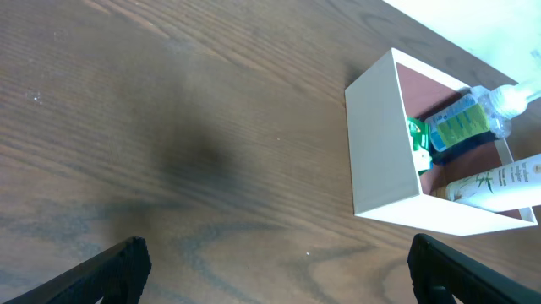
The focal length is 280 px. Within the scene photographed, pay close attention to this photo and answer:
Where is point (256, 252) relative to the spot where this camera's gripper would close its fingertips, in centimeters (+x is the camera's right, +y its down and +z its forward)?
(-1.4, 6.0, 16.0)

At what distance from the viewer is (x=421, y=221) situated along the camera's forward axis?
32.8cm

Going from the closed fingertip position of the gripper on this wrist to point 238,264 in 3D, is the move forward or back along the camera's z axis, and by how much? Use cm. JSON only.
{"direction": "forward", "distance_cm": 15.0}

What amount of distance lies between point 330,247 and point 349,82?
25.1 cm

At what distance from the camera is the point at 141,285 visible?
92 millimetres

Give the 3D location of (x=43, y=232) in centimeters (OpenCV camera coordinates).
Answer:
(-16.5, 5.8, 19.5)

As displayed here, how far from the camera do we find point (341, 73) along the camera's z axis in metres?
0.42

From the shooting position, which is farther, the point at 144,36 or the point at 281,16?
the point at 281,16

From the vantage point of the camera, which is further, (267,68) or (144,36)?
(267,68)

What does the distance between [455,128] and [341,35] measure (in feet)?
0.76

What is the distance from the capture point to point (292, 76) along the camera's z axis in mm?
371

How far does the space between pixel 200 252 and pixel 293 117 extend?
19.0 cm

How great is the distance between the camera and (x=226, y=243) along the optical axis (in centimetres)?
24.7

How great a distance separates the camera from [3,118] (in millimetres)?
212

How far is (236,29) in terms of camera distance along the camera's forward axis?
36.1 centimetres

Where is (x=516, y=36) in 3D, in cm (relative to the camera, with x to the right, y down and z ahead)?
(55.6, -26.3, 61.8)

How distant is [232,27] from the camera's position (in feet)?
1.18

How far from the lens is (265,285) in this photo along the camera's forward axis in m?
0.25

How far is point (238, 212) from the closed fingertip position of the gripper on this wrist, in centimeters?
17.3

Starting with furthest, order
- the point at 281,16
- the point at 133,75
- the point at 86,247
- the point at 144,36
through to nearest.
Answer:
the point at 281,16 → the point at 144,36 → the point at 133,75 → the point at 86,247

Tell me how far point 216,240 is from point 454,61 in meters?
0.66

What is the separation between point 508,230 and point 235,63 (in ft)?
1.66

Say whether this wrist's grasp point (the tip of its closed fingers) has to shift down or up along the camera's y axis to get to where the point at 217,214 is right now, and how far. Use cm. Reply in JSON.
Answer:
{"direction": "down", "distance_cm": 2.4}

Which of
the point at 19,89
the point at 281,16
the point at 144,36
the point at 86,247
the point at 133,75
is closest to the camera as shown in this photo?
the point at 86,247

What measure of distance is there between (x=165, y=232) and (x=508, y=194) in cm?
35.6

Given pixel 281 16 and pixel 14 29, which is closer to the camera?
pixel 14 29

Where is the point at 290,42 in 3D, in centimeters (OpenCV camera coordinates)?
(2.6, -15.9, 39.8)
